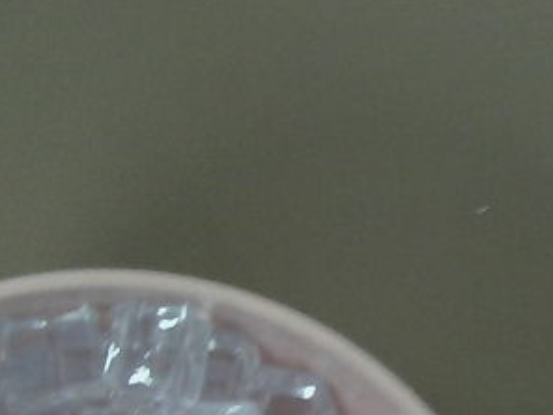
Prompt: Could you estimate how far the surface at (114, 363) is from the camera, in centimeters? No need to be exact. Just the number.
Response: 22

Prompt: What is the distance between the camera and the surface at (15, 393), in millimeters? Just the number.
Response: 218

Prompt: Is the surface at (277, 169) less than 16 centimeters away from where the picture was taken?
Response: no

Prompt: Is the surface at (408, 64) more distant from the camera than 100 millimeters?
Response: yes

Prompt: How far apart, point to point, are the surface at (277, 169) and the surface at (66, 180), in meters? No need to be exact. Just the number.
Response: 0.07

